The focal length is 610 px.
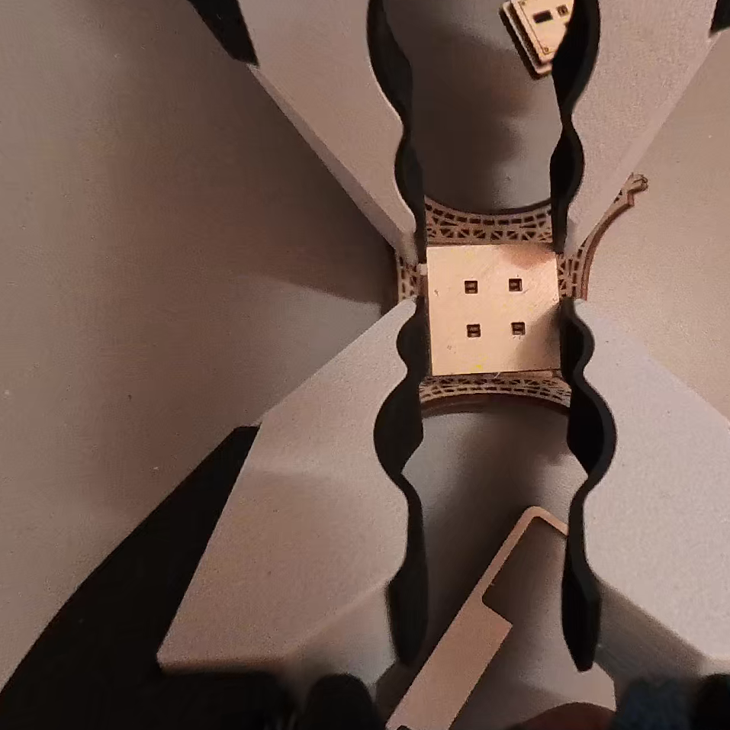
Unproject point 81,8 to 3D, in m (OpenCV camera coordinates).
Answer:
(-0.075, -0.100, 0.192)

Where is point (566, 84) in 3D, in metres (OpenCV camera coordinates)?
(0.037, -0.050, 0.104)

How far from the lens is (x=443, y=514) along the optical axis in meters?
0.161

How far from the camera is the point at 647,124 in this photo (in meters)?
0.102

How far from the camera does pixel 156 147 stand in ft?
0.603

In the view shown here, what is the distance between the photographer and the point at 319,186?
0.178 meters

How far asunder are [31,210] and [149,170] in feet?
0.101

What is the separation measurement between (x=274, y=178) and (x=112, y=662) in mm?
137

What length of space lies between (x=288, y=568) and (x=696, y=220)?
0.154 meters

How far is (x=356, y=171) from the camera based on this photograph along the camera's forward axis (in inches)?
4.68

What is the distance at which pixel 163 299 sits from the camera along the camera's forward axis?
17.7 centimetres

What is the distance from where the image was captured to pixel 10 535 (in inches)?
6.74

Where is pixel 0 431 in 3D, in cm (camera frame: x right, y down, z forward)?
(-8.6, 1.6, 17.6)

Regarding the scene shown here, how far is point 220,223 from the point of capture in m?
0.179

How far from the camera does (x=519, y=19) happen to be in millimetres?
172
